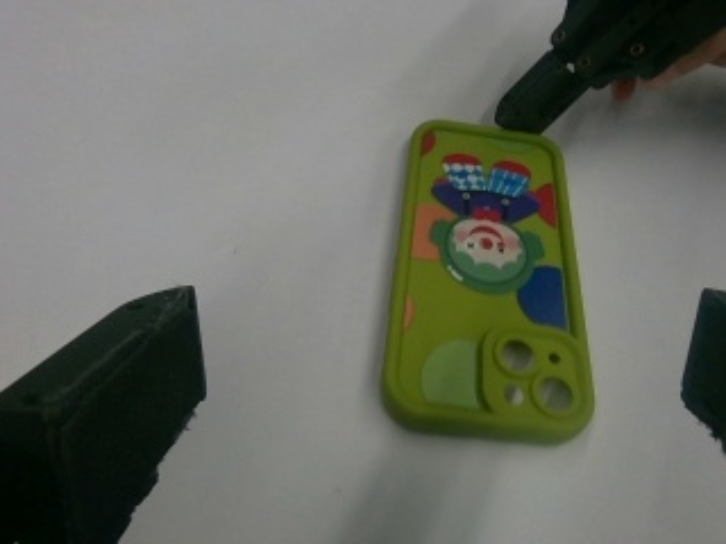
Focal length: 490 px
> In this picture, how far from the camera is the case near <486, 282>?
roughly 0.190 m
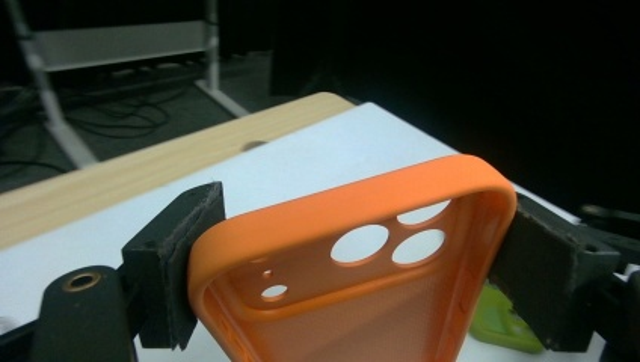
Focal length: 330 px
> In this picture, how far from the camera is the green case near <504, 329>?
roughly 0.292 m
